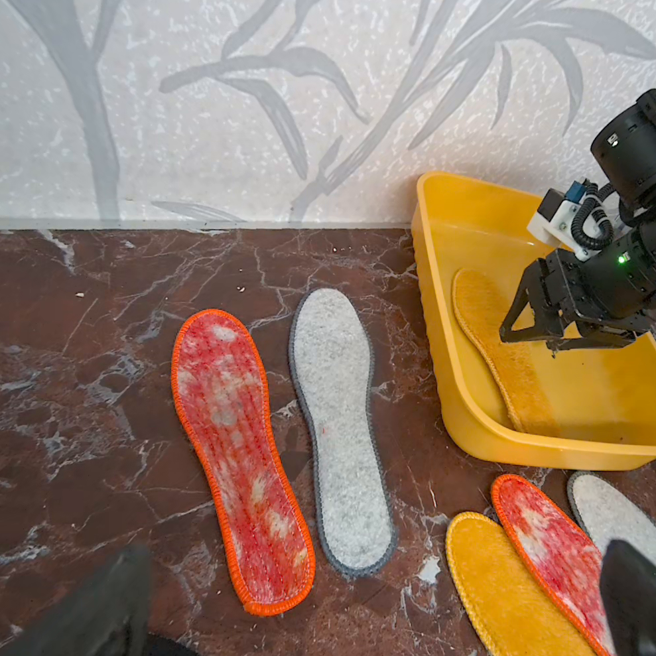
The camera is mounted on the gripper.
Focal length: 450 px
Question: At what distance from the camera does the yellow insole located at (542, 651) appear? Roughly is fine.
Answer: approximately 31 cm

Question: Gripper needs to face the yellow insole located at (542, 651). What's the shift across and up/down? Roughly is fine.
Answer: 12 cm to the right, 25 cm down

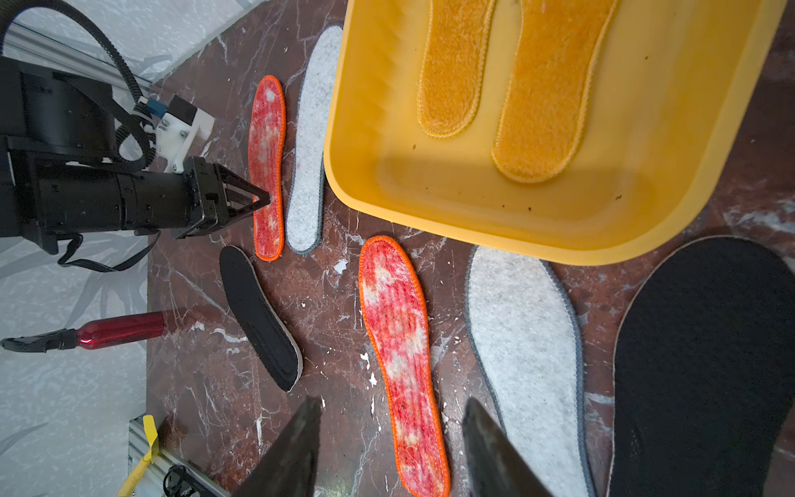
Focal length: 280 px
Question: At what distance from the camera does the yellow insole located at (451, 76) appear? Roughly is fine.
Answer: approximately 25 cm

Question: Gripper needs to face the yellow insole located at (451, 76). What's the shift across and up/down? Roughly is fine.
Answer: 5 cm to the right, 11 cm up

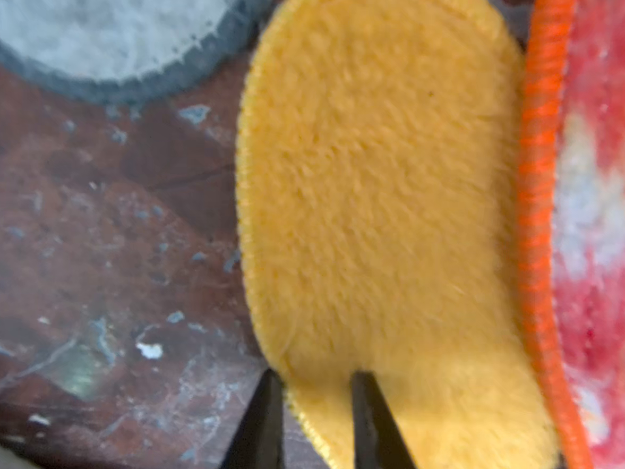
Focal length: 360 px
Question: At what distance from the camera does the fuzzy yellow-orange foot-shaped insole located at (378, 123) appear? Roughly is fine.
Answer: approximately 7 cm

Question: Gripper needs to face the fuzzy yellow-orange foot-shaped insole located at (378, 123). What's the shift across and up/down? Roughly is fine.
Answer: 1 cm to the right, 7 cm up

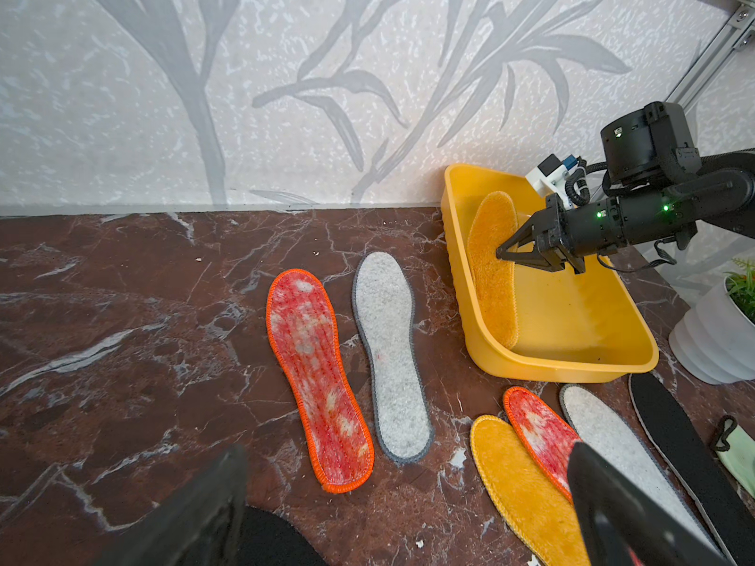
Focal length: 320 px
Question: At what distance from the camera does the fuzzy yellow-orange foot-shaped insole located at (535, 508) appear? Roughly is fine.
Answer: approximately 31 cm

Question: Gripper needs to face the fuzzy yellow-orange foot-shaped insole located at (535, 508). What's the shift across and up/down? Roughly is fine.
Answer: 12 cm to the right, 23 cm down

